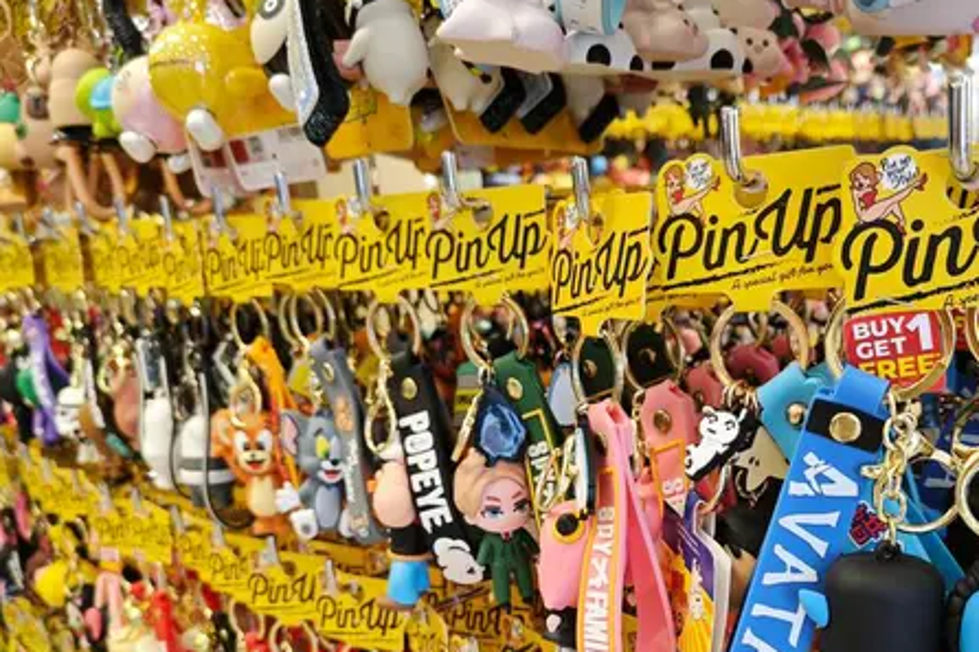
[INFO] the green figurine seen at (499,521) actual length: 53 mm.
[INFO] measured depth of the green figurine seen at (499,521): 511 mm.
